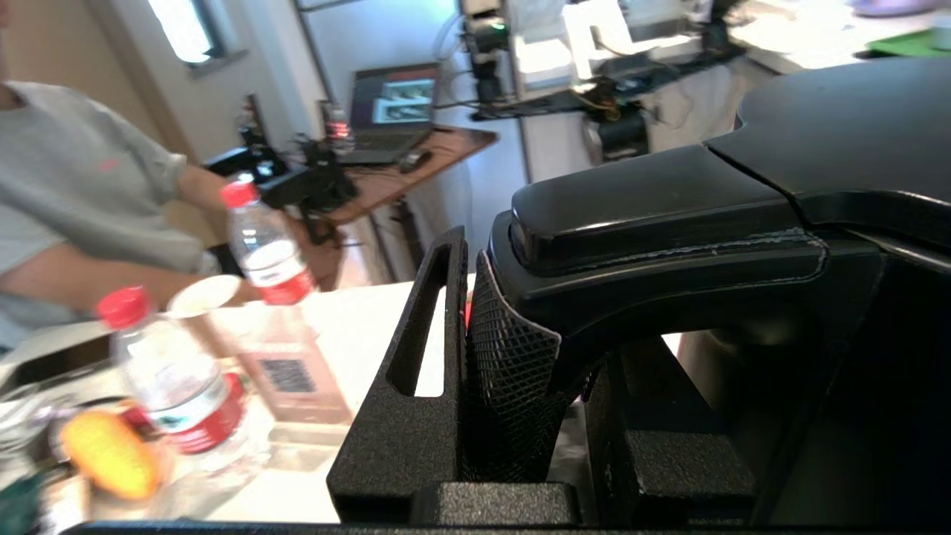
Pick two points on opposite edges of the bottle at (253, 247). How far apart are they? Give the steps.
True size ≈ 6.4 cm
Edges: (236, 258), (287, 229)
Size in pixels = sqrt((287 - 236)^2 + (258 - 229)^2) = 59 px
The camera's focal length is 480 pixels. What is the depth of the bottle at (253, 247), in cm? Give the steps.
Distance from the camera = focal length * true size / size in pixels = 480 * 6.4 / 59 = 52.1 cm
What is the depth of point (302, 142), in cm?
104.5
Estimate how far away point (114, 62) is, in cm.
232.7
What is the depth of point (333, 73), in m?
1.628
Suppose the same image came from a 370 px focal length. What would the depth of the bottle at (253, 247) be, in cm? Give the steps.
Distance from the camera = focal length * true size / size in pixels = 370 * 6.4 / 59 = 40.1 cm
